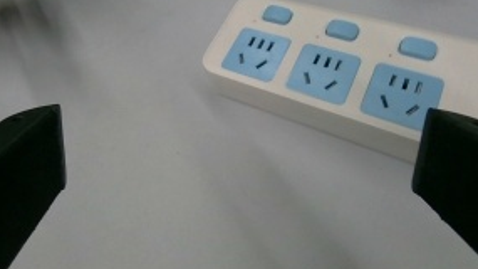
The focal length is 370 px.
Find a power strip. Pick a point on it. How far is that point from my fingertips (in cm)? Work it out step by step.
Where the fingertips would meet: pixel (229, 117), depth ~ 11.2 cm
Power strip: pixel (351, 73), depth ~ 19.8 cm
Ahead = object depth - fingertip depth = 19.8 - 11.2 = 8.6 cm
Right of the fingertips ~ 7.4 cm
Down from the fingertips ~ -1.8 cm
Distance = sqrt(ahead**2 + right**2 + down**2) = sqrt(8.6**2 + 7.4**2 + (-1.8)**2) = 11.5 cm
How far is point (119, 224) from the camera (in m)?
0.220
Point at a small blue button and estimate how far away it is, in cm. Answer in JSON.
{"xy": [416, 47], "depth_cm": 19.4}
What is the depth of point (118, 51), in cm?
29.7
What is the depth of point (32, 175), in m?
0.077
